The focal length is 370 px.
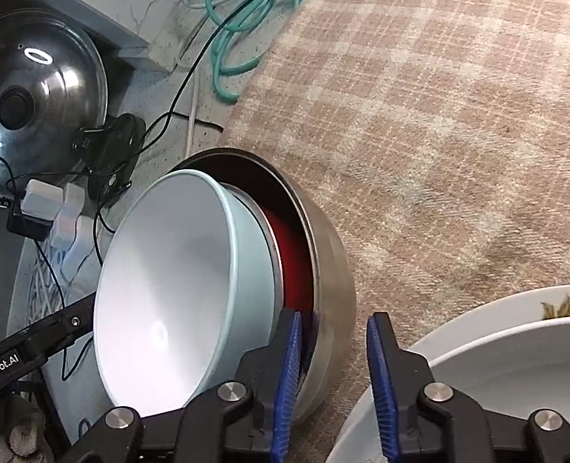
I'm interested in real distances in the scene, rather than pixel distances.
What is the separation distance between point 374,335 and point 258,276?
4.3 cm

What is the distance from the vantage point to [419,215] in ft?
0.580

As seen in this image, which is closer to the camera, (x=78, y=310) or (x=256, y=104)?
(x=78, y=310)

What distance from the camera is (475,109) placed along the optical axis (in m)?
0.168

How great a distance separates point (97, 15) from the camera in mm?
356

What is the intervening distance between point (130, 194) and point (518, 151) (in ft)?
1.335

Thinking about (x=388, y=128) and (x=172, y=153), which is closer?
(x=388, y=128)

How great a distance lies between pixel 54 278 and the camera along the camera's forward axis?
1.491 ft

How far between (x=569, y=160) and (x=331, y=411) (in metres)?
0.177

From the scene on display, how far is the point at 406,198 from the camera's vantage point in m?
0.183

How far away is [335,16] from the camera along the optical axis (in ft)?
0.806

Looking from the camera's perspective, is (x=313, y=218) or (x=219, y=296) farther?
(x=219, y=296)

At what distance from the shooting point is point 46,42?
436mm

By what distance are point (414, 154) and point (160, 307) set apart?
6.00 inches

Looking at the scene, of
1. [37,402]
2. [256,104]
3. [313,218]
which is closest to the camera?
[313,218]

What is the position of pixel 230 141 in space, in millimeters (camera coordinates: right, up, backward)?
(-42, 68, -274)

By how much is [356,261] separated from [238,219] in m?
0.088

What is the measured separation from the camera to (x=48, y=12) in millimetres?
405

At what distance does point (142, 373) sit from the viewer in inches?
6.14

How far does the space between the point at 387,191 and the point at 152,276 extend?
13.0 cm

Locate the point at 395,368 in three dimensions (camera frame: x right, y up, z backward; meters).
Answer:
(0.028, -0.035, -0.087)

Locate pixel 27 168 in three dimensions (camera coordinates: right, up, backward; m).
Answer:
(-0.403, 0.094, -0.464)

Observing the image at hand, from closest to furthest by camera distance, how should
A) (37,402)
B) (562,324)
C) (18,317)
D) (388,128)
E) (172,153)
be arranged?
1. (562,324)
2. (388,128)
3. (172,153)
4. (37,402)
5. (18,317)
